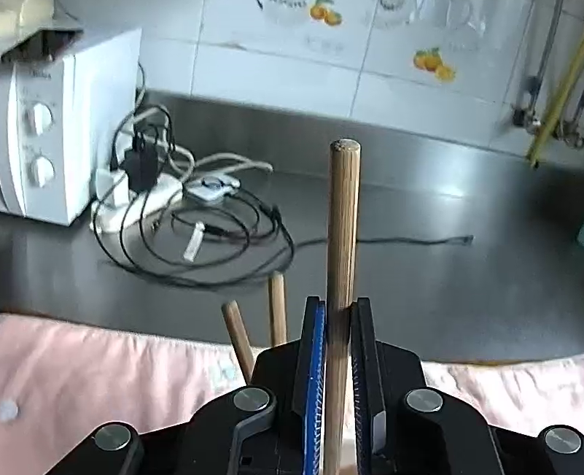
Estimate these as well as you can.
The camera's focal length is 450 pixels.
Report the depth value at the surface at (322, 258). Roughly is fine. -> approx. 67 centimetres
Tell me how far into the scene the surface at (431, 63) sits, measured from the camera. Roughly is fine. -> approx. 83 centimetres
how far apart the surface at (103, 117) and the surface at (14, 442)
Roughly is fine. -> approx. 48 centimetres
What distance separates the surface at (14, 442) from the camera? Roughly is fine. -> approx. 31 centimetres
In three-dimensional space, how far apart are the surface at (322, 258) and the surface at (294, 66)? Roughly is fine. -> approx. 40 centimetres
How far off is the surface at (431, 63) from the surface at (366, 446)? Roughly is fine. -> approx. 89 centimetres
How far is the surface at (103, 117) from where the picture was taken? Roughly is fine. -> approx. 63 centimetres
